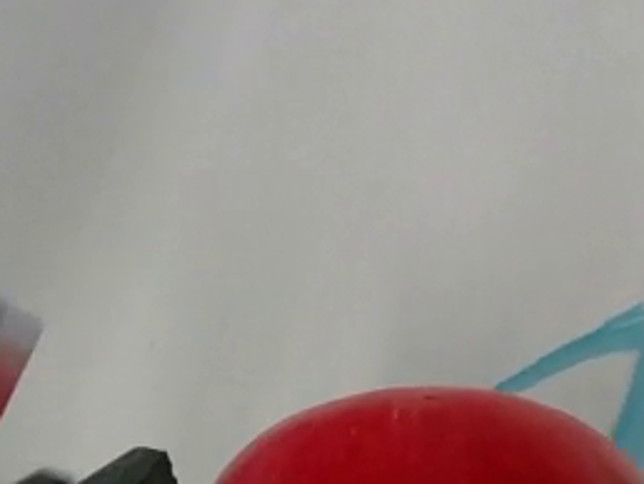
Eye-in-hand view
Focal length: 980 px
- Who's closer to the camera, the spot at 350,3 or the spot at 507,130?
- The spot at 507,130.
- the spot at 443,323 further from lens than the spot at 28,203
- No.
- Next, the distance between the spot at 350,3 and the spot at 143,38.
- 140 millimetres.
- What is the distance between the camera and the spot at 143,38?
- 627 millimetres.
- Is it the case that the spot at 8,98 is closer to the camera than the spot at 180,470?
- No.
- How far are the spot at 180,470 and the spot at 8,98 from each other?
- 299 millimetres.
